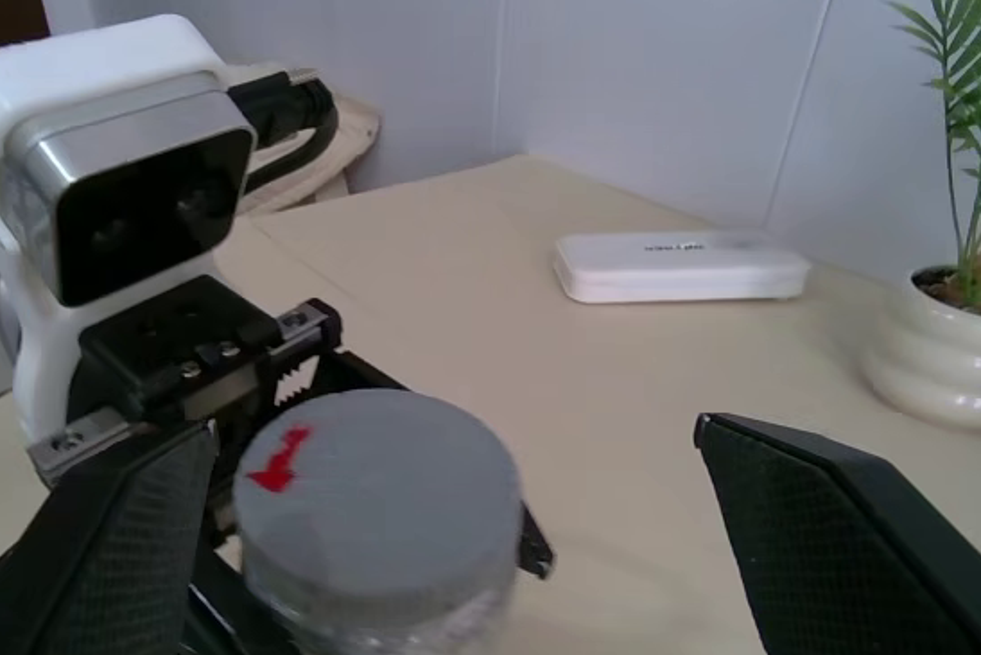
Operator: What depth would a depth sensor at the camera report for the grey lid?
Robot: It's 11.6 cm away.
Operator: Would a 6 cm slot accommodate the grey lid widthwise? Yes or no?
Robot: Yes.
